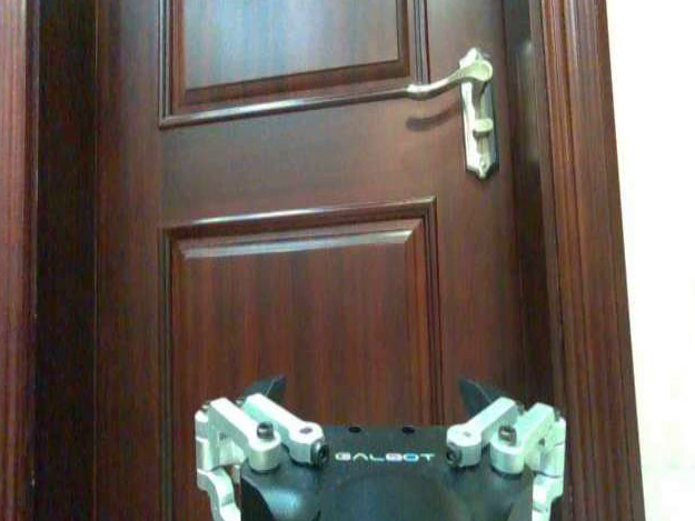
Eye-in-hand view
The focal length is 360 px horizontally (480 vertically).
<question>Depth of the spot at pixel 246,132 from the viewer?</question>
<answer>612 millimeters.</answer>
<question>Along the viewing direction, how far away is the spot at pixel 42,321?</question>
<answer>547 millimeters.</answer>
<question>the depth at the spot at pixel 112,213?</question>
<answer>639 millimeters.</answer>
